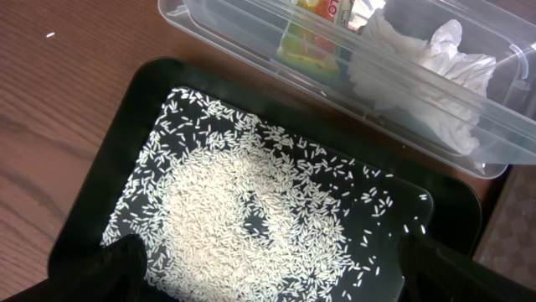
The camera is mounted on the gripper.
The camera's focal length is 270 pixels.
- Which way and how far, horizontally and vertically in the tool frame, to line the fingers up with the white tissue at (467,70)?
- To line the gripper up with the white tissue at (467,70) in its own frame, it should move 148 mm right and 38 mm up.
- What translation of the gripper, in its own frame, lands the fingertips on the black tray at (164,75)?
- Measured from the fingertips in the gripper frame, the black tray at (164,75) lies 84 mm left, 31 mm up and 152 mm forward.
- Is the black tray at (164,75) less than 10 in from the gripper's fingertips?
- yes
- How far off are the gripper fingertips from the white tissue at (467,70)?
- The Euclidean distance from the gripper fingertips to the white tissue at (467,70) is 206 mm.
